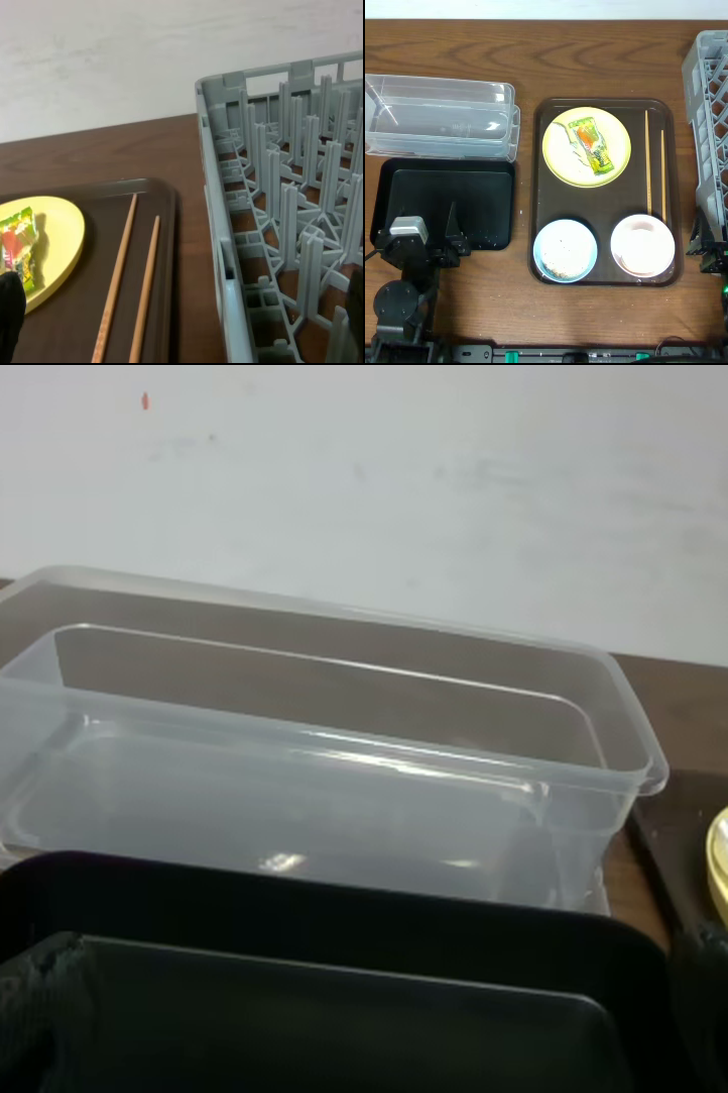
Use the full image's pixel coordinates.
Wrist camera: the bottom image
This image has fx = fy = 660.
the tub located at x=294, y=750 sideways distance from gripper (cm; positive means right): -3.3
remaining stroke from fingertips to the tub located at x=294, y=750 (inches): 6.2
